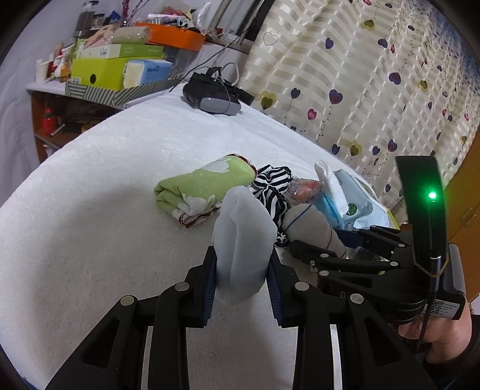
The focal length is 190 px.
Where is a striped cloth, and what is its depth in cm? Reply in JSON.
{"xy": [275, 179], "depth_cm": 23.9}
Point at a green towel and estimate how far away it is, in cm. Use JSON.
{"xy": [194, 195], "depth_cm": 14.7}
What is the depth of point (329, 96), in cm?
61.6
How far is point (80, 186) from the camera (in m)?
0.135
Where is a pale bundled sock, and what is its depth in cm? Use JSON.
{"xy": [244, 237], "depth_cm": 9.6}
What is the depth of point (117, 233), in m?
0.128
